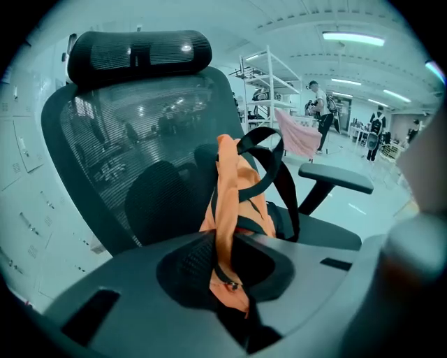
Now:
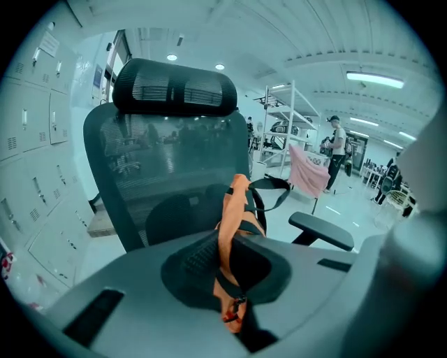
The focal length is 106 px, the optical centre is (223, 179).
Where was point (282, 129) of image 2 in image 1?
[264, 96]
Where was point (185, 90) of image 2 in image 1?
[150, 52]
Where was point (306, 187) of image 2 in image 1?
[299, 150]
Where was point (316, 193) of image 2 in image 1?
[310, 154]
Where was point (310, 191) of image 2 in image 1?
[304, 153]
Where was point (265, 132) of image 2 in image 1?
[247, 103]
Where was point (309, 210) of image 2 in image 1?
hidden
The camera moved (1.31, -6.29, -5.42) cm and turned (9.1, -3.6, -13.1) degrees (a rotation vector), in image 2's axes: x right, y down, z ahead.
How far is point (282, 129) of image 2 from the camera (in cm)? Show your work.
In image 1: (264, 96)
Lens distortion: too large to triangulate
Depth: about 168.3 cm
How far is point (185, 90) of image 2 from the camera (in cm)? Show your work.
In image 1: (150, 52)
Lens distortion: too large to triangulate
Depth: about 23.1 cm
